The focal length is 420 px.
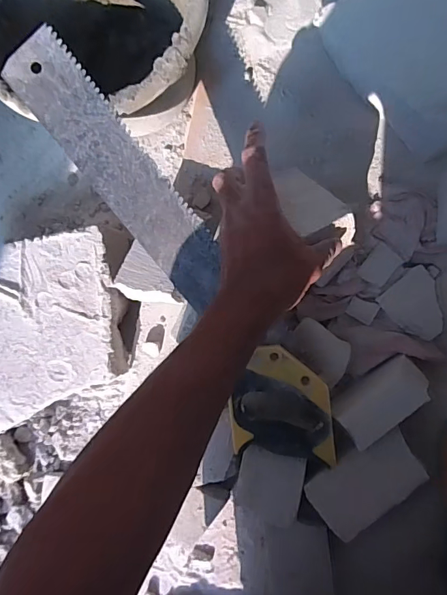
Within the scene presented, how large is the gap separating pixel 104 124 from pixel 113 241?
0.462ft

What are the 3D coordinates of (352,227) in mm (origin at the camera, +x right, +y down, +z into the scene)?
(139, -76, 441)

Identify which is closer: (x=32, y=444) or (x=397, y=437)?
(x=397, y=437)

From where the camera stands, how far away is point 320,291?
0.503 m

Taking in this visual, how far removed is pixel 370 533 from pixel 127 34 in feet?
2.369

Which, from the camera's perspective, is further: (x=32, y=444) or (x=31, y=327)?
(x=32, y=444)

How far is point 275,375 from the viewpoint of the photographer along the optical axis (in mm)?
454

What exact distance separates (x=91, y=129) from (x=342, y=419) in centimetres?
39.9

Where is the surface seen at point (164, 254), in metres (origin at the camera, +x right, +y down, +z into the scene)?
(-0.061, -0.046, 0.456)

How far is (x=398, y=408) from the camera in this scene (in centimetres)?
44.5

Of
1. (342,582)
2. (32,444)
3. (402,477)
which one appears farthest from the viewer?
(32,444)

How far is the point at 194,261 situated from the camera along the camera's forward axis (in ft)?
1.480

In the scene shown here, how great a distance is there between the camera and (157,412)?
0.299m

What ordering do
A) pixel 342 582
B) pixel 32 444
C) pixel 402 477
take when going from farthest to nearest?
pixel 32 444
pixel 342 582
pixel 402 477

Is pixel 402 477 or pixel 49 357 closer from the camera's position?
pixel 402 477

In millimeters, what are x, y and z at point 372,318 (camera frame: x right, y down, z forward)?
(180, 24, 497)

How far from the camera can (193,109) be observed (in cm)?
58.0

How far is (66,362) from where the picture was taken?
1.739 feet

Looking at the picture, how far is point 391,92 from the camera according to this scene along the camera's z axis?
50.6cm

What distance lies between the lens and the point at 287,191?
0.415 m

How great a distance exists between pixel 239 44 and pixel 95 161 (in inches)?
10.88

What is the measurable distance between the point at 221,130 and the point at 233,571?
568mm

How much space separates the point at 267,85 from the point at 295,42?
6.6 centimetres
